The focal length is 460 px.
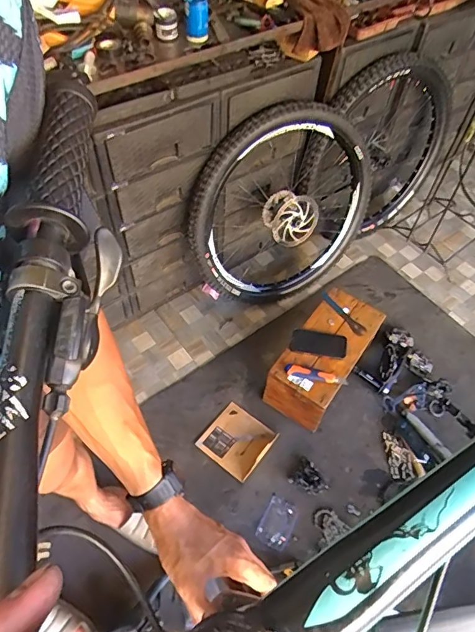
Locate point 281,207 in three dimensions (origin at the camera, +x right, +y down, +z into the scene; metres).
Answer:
(0.152, -0.372, 1.583)

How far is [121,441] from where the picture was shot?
480 millimetres

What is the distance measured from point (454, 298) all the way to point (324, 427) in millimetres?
832

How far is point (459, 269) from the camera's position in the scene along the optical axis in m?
2.005

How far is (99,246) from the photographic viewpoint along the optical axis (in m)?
0.285

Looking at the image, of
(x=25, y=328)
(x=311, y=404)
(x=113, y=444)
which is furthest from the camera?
(x=311, y=404)

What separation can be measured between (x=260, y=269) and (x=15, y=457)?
177.5 centimetres

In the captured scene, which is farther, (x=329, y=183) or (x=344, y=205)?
(x=329, y=183)

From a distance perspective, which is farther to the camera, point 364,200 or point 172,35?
point 364,200

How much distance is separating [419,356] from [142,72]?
1294 mm

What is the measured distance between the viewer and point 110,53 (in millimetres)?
1026

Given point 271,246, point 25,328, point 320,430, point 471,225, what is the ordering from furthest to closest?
point 471,225 → point 271,246 → point 320,430 → point 25,328

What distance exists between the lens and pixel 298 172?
155.5 cm

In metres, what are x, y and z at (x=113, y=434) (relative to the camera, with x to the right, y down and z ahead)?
(-0.128, 0.123, 0.477)

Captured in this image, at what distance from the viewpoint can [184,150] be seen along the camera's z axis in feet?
4.218

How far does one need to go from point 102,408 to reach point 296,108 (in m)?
1.133

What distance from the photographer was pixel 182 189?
139.5 centimetres

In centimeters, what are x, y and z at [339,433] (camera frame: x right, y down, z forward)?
(33.8, 39.0, 153.4)

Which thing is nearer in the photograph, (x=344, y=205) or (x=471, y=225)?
(x=344, y=205)

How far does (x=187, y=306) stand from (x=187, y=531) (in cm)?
134.3

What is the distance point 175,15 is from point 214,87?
177 mm

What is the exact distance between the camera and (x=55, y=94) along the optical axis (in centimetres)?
31.5

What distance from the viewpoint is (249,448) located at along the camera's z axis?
1.482 m
